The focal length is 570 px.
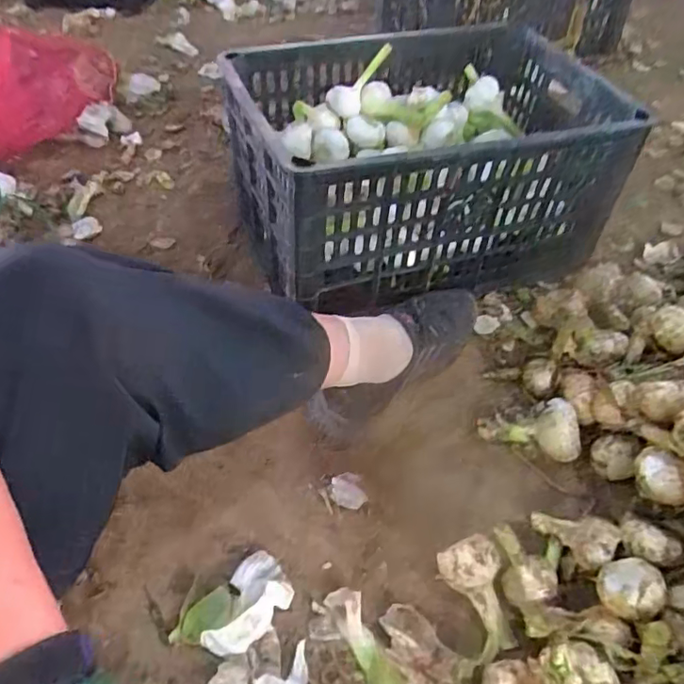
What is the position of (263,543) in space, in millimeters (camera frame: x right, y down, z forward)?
(-80, 203, 581)

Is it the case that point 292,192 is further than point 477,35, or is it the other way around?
point 477,35

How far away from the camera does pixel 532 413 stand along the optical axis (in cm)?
65.4

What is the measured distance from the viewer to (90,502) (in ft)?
1.211

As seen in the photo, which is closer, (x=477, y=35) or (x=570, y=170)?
(x=570, y=170)

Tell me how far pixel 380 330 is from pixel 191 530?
28.4cm

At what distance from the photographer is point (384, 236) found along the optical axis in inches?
25.35

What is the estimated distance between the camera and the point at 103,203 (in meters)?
0.906

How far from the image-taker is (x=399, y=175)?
57.4 cm

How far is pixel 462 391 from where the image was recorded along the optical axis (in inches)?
26.65

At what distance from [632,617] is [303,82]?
0.694 metres

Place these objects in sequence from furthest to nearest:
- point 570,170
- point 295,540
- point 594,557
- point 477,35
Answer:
point 477,35 → point 570,170 → point 295,540 → point 594,557

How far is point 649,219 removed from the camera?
34.82 inches

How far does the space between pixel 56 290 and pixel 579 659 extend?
0.472 meters

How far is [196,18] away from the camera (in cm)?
144.3

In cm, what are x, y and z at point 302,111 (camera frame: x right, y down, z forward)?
(-5.1, -30.1, 75.2)

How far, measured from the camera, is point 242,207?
0.812 meters

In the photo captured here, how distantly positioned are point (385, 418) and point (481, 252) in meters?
0.247

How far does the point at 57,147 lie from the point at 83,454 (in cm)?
86.5

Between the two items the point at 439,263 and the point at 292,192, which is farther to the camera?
the point at 439,263

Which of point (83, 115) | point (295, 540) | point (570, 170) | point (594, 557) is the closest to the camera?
point (594, 557)

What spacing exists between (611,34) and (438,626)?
1184 mm

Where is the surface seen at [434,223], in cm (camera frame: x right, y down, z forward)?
(10.6, -13.5, 65.5)
